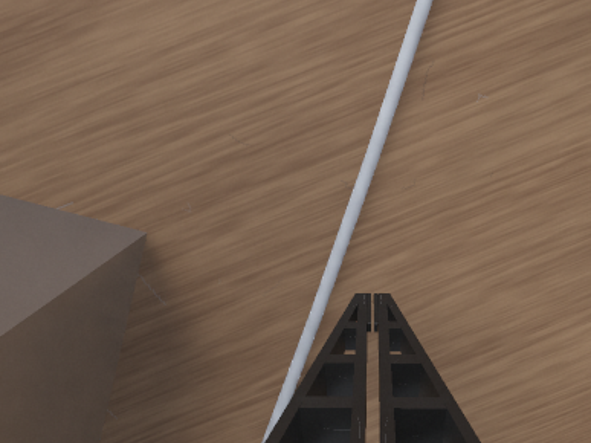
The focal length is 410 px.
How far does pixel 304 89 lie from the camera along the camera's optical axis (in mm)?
147

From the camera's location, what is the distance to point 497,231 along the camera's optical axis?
15.6 cm

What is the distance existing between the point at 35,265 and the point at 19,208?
1.68 inches

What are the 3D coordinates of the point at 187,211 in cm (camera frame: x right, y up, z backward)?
(-3.9, 0.4, -16.3)

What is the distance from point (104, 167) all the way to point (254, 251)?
6.1 centimetres

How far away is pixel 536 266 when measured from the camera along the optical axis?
15.9cm

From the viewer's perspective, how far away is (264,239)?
0.16m

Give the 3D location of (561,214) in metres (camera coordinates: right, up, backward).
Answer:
(0.109, 0.003, -0.152)

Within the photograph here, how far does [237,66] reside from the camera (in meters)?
0.15

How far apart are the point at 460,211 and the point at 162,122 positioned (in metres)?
0.12

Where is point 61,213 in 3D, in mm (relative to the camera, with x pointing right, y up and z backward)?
(-81, 4, -163)

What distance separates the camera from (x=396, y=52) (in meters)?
0.14

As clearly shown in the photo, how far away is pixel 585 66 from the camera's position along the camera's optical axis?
13.6 cm

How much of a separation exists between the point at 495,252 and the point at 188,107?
0.13 m

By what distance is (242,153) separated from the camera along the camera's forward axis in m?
0.15

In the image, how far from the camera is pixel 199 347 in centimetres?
17.8
